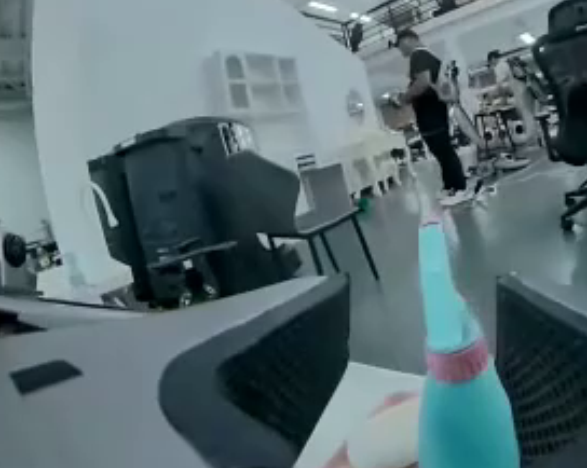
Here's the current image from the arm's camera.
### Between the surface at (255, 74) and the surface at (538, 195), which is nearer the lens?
The surface at (538, 195).

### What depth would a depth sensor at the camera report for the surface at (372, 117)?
457 centimetres.

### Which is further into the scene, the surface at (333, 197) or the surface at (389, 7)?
The surface at (389, 7).

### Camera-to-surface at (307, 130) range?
356 centimetres.

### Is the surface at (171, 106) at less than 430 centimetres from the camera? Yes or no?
Yes.

